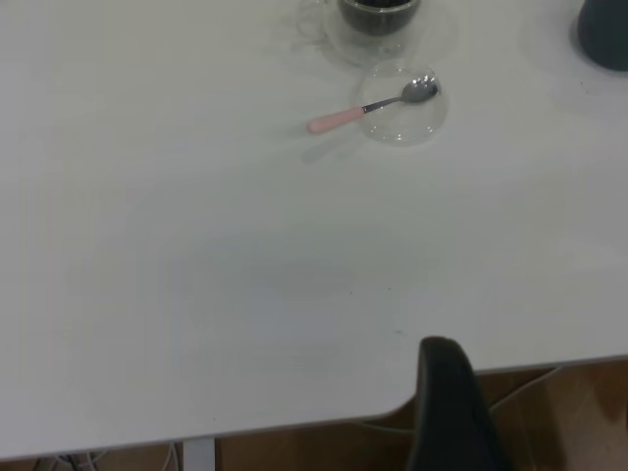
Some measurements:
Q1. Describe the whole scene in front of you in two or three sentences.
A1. A mostly bare white tabletop fills the view, with a clear glass cup holding something dark at the top and a pink-handled metal spoon on a small clear dish just below it. Part of a dark round object shows in the top right corner. A dark gripper finger reaches in from the bottom, and cables are visible on the brown floor beyond the table's edge.

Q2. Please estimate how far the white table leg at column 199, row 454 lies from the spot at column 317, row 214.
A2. Somewhere around 886 mm.

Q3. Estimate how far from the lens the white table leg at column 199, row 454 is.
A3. That's 1233 mm.

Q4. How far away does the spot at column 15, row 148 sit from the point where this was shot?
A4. Roughly 543 mm from the viewpoint.

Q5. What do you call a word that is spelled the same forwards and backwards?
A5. It is called a palindrome.

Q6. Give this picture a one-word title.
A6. Teaspoon

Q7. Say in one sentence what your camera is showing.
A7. A spoon with a pink handle rests on a small clear dish on a white table, near a glass cup of dark liquid.

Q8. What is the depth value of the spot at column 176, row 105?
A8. Around 562 mm.

